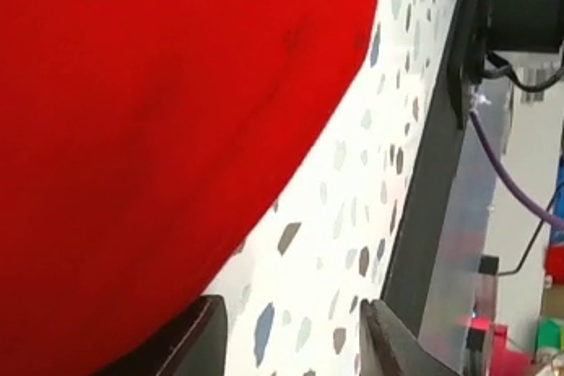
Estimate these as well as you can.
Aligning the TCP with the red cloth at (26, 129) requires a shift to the left.
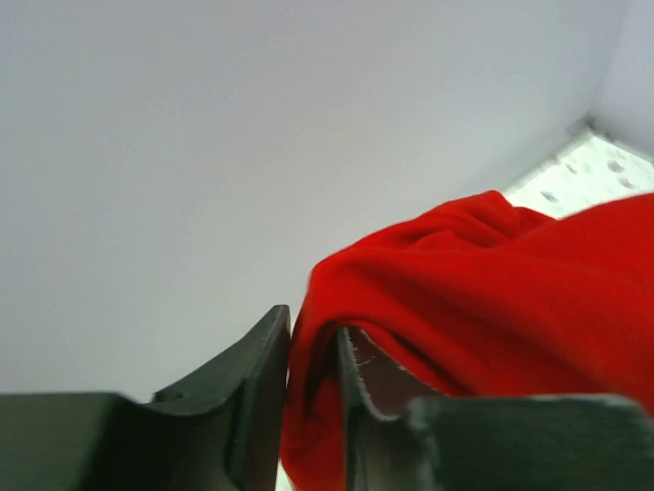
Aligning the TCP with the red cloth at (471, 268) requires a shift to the right.
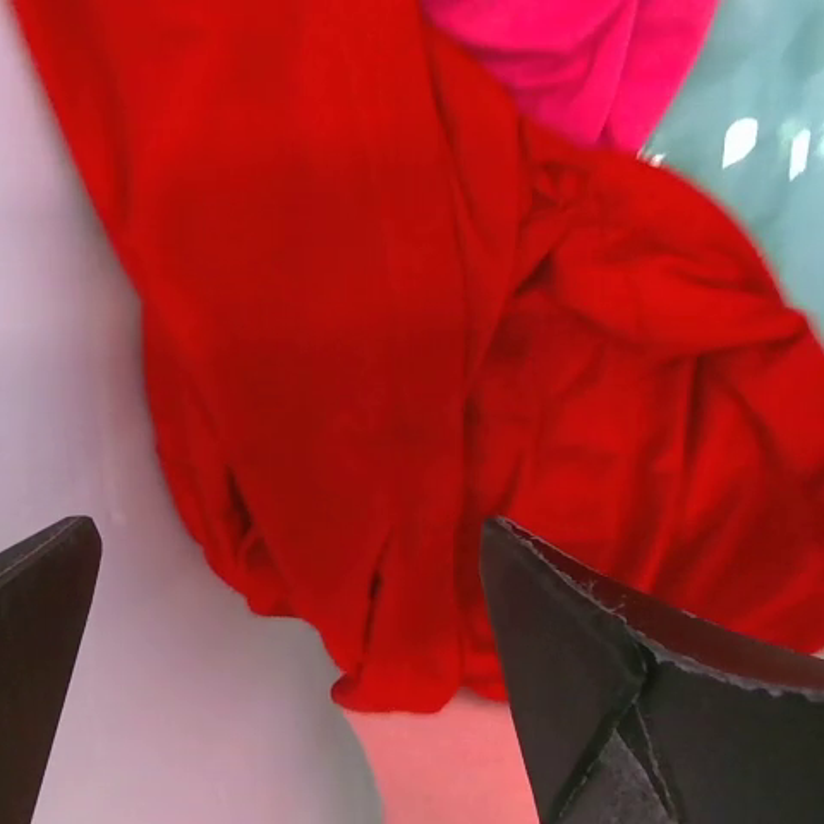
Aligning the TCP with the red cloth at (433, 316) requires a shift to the right.
